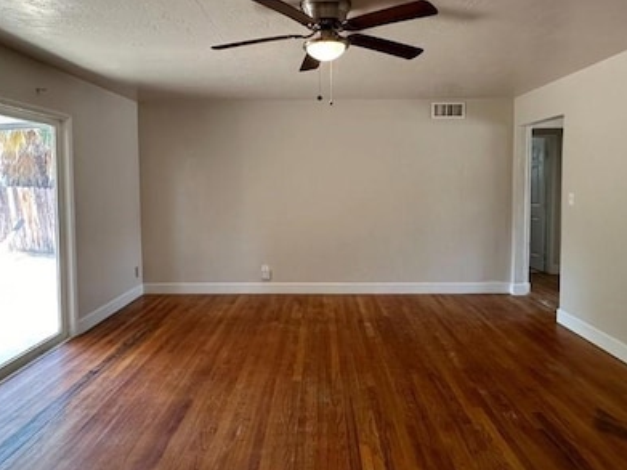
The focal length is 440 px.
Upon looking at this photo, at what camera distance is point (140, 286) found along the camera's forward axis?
17.8ft

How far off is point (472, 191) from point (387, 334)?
228cm

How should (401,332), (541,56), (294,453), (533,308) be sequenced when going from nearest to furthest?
(294,453), (541,56), (401,332), (533,308)

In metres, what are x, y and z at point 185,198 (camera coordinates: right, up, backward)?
(-1.59, 0.48, -5.37)

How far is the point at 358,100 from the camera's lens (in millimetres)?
5161

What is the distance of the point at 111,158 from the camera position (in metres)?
4.58

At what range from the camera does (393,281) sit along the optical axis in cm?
545

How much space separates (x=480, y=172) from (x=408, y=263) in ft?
4.64

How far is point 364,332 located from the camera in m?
4.09

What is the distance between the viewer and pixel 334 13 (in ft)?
7.37

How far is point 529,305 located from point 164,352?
386 cm

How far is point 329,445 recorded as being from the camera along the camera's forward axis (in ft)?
7.84

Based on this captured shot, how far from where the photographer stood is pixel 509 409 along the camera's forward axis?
2.73 meters

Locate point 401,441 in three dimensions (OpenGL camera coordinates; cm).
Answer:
(47, -109, -241)

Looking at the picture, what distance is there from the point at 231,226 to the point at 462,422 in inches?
141

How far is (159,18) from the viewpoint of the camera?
248 centimetres

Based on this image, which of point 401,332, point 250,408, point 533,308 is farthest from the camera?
point 533,308

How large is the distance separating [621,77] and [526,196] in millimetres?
2095

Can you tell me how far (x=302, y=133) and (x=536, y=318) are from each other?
3.25m

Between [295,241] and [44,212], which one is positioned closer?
[44,212]

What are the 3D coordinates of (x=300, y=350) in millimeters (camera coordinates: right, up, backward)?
(-106, -936, -3683)

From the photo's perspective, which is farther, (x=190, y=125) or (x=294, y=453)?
(x=190, y=125)

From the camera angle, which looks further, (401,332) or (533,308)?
(533,308)
